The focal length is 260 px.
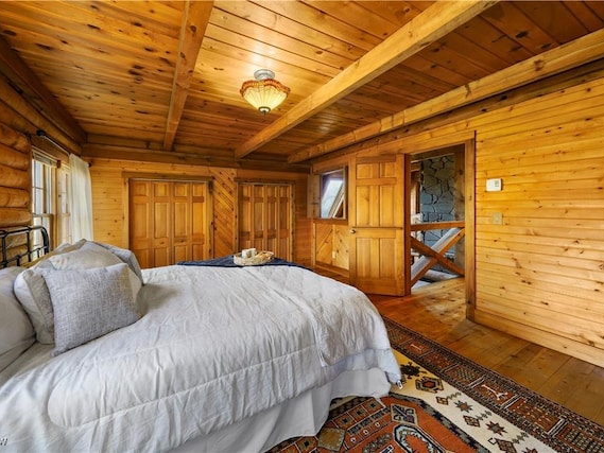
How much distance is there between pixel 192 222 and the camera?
15.1ft

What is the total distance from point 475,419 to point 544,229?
1.92 meters

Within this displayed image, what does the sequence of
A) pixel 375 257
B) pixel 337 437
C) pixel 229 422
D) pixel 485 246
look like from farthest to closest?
pixel 375 257 → pixel 485 246 → pixel 337 437 → pixel 229 422

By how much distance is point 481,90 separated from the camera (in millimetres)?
2588

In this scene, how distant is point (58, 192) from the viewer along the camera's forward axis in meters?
2.88

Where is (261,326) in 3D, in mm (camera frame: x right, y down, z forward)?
(-225, 544, 1404)

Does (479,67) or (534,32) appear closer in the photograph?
(534,32)

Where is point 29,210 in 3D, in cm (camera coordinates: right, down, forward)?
(-230, -13, 205)

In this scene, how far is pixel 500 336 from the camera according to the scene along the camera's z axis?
2.79 meters

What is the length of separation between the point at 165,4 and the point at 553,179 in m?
3.39

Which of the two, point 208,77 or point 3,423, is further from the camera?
point 208,77

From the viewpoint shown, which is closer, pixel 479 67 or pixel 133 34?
pixel 133 34

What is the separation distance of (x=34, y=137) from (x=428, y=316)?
446 centimetres

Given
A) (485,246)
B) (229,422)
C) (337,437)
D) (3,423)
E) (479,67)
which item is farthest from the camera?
(485,246)

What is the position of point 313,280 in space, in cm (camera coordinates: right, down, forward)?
(9, 46, 221)

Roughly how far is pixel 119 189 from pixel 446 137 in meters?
4.78

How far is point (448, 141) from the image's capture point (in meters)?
3.30

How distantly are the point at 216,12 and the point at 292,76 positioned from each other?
868mm

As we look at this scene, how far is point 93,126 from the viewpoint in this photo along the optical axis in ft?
11.2

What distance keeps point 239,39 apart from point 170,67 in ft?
2.30

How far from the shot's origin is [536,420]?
1703 millimetres

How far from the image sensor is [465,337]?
2.75m

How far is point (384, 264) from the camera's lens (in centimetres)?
401
